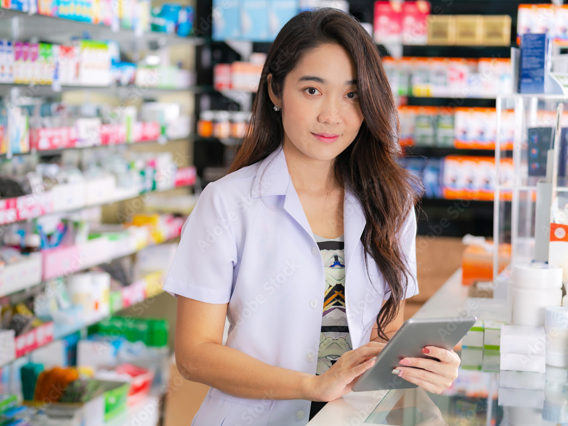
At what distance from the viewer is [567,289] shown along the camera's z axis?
1675 mm

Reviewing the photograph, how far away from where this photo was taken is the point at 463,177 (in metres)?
4.86

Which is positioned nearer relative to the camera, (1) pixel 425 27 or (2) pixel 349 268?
(2) pixel 349 268

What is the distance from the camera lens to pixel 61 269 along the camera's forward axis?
324 centimetres

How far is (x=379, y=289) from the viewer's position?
5.33 ft

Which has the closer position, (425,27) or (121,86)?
(121,86)

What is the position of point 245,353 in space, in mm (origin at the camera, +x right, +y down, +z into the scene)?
(-86, 310, 1423)

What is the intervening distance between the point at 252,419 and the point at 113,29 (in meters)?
2.80

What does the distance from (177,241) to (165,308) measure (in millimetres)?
560

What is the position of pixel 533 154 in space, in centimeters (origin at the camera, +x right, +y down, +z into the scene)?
(81, -19, 209)

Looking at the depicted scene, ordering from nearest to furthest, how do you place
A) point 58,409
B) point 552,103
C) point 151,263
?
point 552,103, point 58,409, point 151,263

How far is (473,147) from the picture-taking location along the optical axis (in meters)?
4.80

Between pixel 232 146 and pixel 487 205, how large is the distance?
6.80ft

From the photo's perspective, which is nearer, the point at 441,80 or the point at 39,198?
the point at 39,198

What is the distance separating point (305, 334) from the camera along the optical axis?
150 cm

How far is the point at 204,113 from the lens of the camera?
16.7ft

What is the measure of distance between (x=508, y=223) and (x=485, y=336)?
67 centimetres

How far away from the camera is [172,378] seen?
3.96 meters

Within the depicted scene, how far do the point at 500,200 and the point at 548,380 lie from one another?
0.84 meters

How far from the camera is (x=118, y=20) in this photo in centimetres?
370

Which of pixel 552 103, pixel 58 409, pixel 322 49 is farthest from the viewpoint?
pixel 58 409

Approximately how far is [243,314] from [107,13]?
2.62 meters

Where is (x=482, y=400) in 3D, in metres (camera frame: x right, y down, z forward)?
(0.43, 0.41, 1.40)
